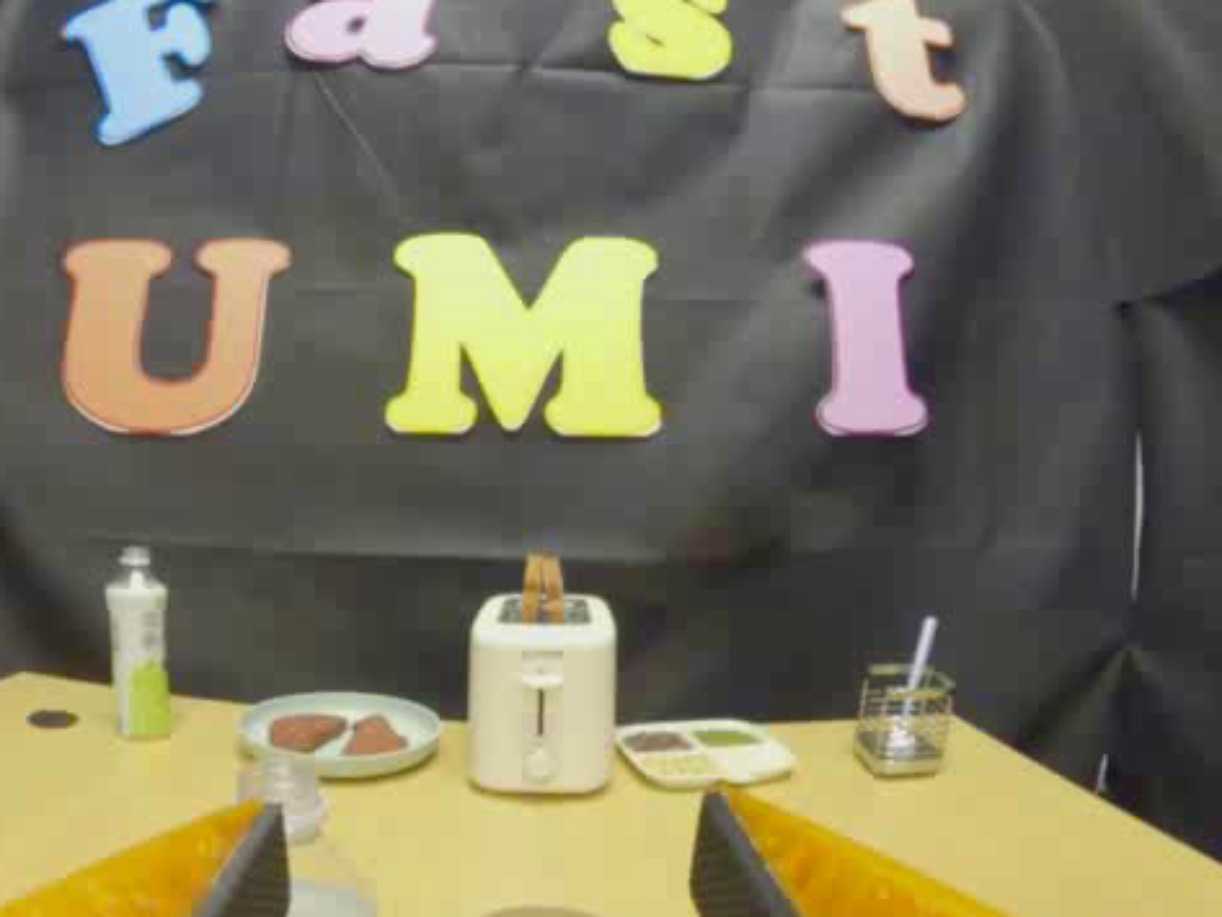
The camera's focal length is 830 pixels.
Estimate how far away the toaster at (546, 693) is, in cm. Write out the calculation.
Physical span ≈ 11.5 cm
Edge pixels: (471, 693), (613, 693)
Apparent span = 613 − 471 = 142 px
Distance = focal length × physical span / apparent span = 830 × 11.5 / 142 = 67.2 cm
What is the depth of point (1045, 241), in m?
0.952
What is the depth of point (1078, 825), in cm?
47.2
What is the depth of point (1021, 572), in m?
0.939
